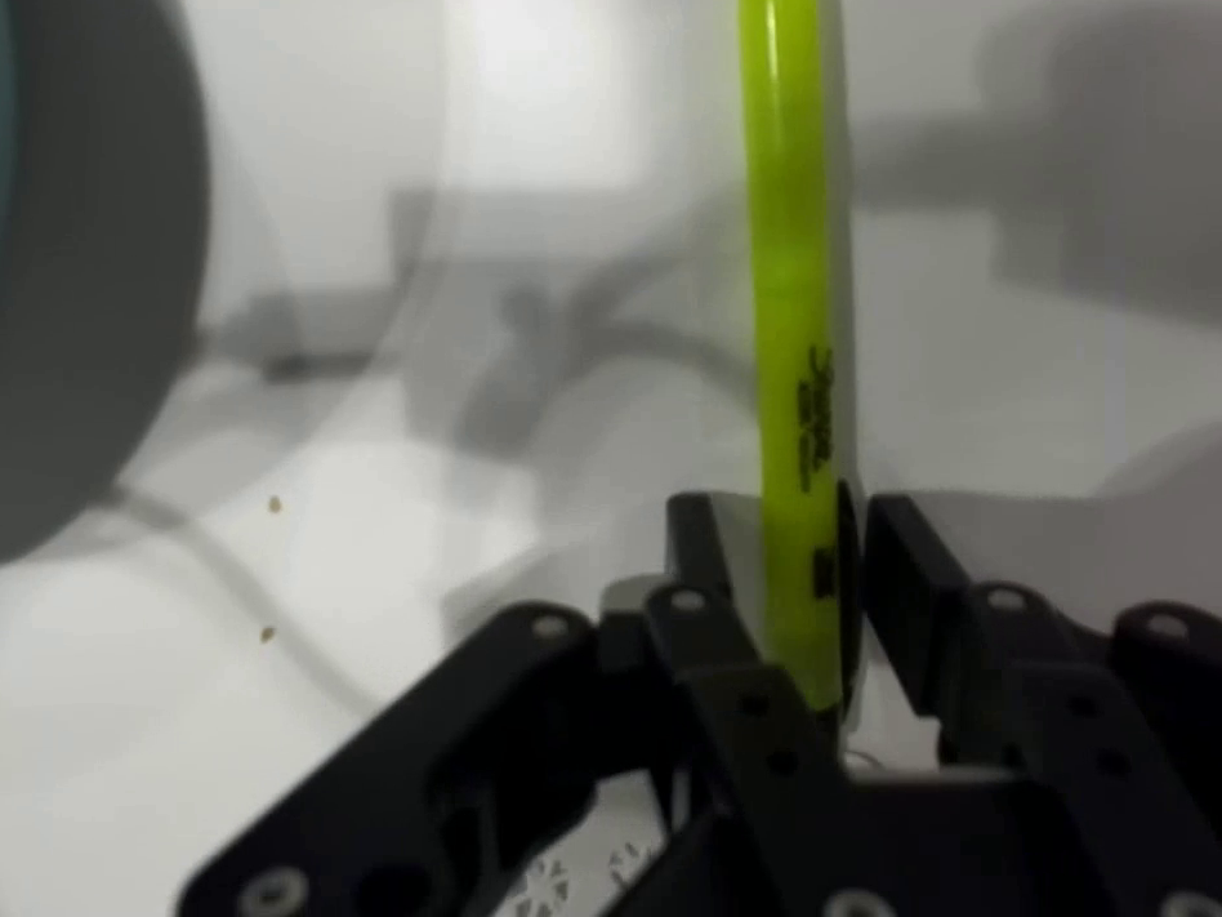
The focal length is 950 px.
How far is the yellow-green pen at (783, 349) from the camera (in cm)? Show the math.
True span: about 1.2 cm
Opposite edges: (756, 350), (831, 348)
Span in pixels = sqrt((831 - 756)^2 + (350 - 348)^2) = 75 px
Distance from the camera = focal length * true span / span in pixels = 950 * 1.2 / 75 = 15.2 cm
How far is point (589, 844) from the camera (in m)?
0.20
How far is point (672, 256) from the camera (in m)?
0.16
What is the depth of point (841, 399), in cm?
16.7
